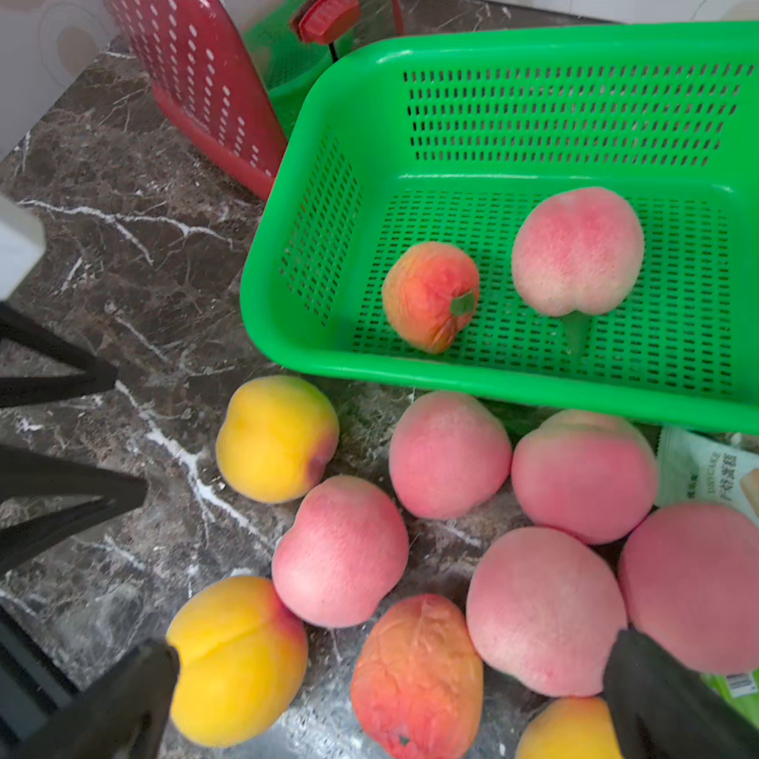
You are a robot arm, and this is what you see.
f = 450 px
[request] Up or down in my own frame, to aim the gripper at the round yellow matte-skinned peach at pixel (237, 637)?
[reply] Down.
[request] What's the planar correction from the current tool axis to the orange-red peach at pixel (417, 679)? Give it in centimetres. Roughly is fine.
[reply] Right 1 cm / down 13 cm.
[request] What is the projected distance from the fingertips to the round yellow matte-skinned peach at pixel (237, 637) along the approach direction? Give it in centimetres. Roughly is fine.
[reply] 10 cm.
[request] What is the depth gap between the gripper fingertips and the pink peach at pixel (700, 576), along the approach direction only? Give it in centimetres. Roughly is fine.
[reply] 10 cm.
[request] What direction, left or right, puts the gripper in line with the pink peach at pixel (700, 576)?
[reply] Right.
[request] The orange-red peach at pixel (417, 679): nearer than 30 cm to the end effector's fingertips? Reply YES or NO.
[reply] YES.
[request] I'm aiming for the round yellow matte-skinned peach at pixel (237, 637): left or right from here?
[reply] Left.
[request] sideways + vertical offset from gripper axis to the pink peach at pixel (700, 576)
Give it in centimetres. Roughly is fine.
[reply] Right 14 cm / down 8 cm.
